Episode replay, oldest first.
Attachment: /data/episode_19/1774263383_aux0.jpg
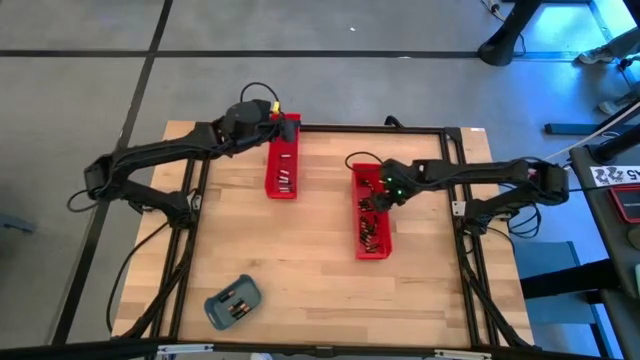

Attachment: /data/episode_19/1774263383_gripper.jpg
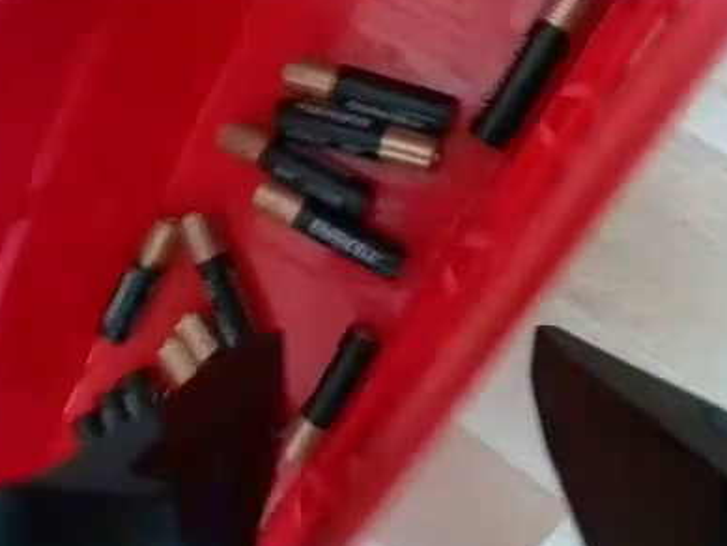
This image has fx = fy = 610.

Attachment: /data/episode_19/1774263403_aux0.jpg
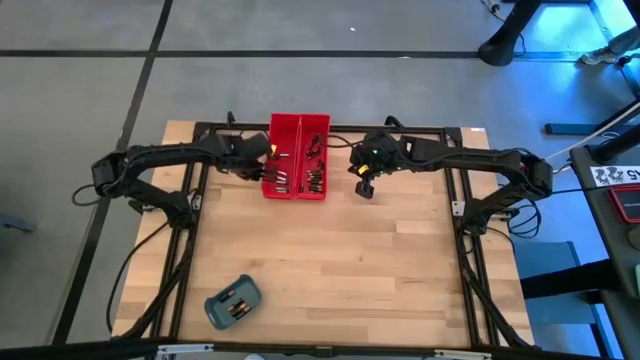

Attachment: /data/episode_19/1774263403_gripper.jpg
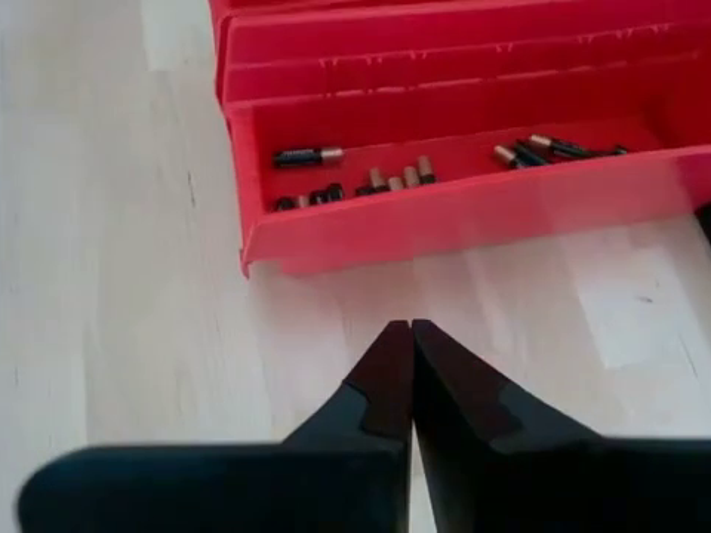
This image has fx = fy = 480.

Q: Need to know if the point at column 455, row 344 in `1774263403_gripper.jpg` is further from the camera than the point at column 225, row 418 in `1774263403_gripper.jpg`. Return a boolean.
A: False
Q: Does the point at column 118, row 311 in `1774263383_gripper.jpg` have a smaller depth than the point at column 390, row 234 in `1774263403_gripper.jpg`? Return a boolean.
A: True
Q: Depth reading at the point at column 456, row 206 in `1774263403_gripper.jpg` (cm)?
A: Approx. 21.8 cm.
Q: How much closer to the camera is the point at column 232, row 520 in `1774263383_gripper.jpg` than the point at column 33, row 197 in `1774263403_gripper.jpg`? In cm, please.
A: 22.1 cm.
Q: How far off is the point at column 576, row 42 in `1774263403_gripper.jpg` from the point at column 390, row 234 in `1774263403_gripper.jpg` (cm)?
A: Approx. 15.8 cm.
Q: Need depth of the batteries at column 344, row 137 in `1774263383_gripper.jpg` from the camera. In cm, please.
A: Approx. 15.4 cm.
